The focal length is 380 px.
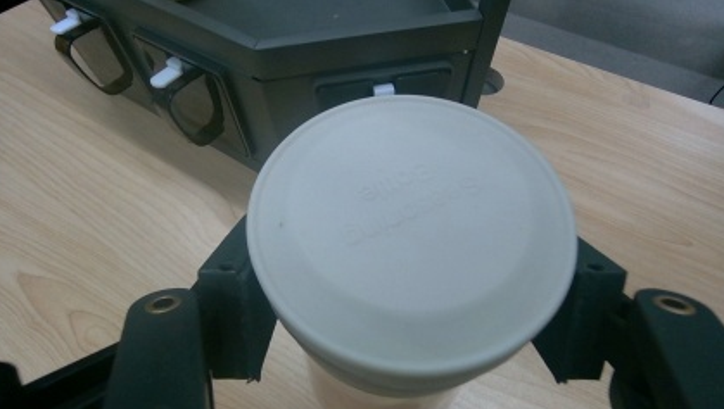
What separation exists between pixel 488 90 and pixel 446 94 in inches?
6.52

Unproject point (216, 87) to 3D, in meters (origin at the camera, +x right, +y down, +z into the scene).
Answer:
(-0.089, -0.072, 0.229)

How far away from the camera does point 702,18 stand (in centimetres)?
157.3

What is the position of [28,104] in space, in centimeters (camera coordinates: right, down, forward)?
(-32.7, -9.8, 36.4)

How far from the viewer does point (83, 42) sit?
276 mm

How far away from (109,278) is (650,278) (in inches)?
14.94

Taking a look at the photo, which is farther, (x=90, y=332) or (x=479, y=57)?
(x=90, y=332)

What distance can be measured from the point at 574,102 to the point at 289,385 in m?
0.352

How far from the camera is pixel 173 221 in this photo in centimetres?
28.9

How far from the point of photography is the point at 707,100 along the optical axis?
4.223 feet

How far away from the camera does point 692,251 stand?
0.897 feet

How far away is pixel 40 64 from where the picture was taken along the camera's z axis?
1.304 feet

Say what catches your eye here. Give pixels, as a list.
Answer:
- white lid [412, 230]

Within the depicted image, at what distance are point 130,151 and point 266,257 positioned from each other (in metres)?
0.329

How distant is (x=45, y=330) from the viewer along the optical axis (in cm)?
24.2

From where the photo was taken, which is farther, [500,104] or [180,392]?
[500,104]

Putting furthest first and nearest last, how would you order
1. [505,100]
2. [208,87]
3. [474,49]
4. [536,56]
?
[536,56], [505,100], [208,87], [474,49]

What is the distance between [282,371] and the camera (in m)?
0.228
